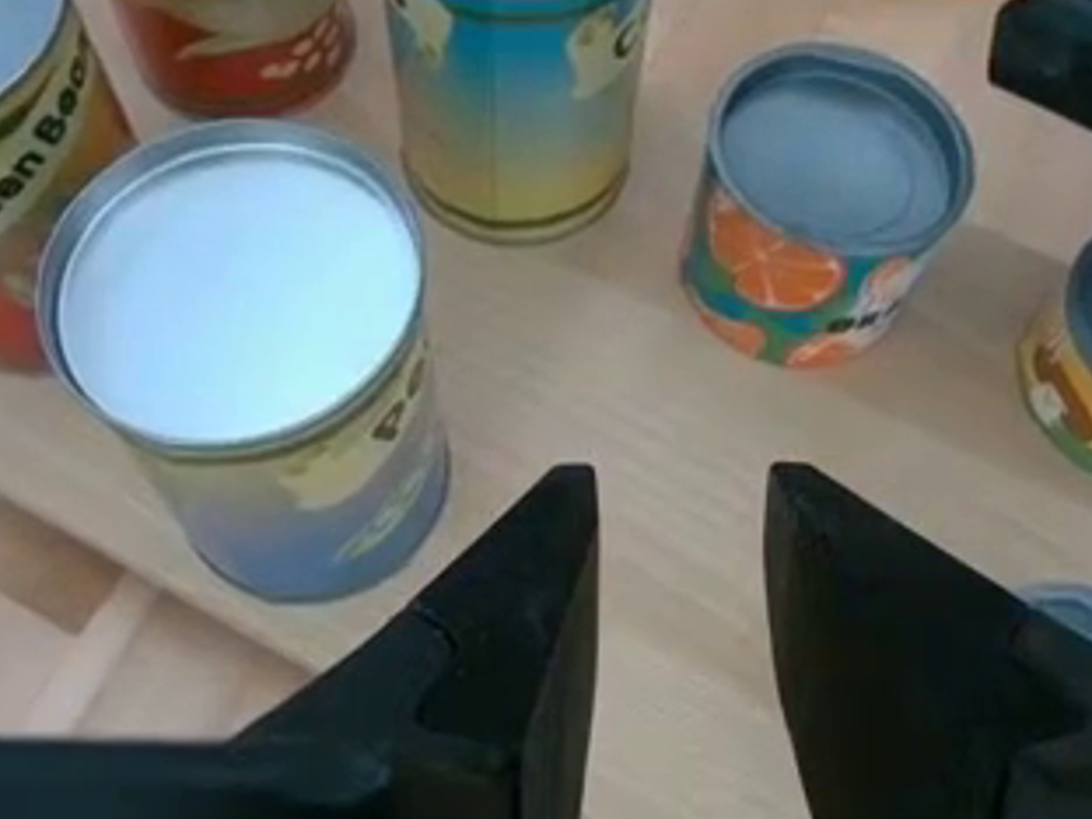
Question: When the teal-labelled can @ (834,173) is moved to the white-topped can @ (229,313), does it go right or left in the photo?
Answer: Left.

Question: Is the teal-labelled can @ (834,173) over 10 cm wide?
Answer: No.

